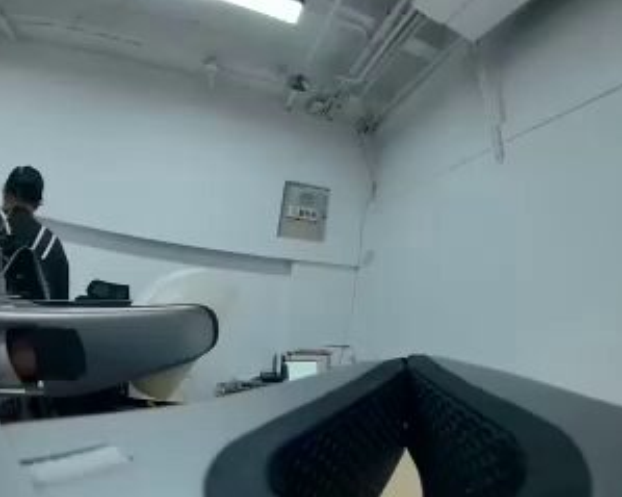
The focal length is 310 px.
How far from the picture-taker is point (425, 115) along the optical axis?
7.338 feet

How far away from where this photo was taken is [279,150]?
112.42 inches

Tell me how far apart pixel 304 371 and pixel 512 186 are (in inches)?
79.78

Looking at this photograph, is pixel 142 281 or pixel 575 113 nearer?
pixel 575 113

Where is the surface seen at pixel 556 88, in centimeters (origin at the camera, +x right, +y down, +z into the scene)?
(116.8, -79.1, 110.0)

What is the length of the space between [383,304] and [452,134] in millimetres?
1471

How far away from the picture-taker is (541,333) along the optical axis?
114.7 cm

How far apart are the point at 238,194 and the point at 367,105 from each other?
1.408m

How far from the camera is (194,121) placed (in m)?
2.673

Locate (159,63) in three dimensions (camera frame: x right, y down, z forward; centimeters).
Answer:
(-143.6, -155.3, 255.5)

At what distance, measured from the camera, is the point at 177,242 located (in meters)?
2.617

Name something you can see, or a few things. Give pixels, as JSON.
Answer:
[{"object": "person", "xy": [19, 238]}]

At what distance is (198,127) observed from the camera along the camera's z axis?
268.1cm

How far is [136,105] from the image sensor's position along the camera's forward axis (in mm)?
2544

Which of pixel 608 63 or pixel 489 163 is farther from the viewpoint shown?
pixel 489 163

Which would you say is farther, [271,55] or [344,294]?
[344,294]

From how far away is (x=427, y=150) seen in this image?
2.166m

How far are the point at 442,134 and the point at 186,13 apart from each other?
2.195 m
